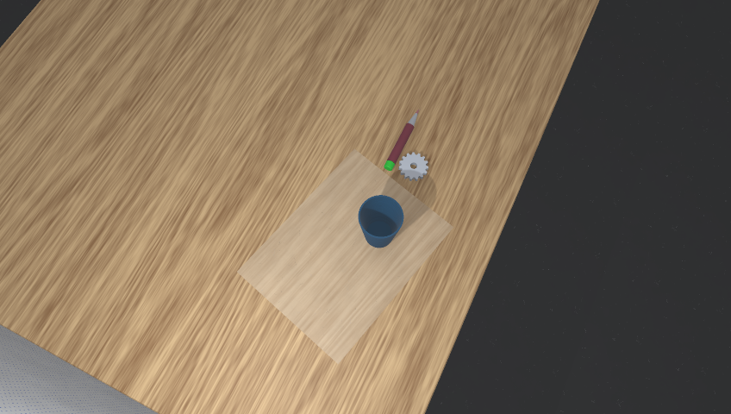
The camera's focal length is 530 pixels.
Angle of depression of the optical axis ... 71°
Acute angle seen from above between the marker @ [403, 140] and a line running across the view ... 64°
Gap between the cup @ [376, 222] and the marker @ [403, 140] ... 4 inches
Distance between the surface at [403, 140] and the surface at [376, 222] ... 7 inches
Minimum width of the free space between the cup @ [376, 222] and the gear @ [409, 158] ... 4 inches
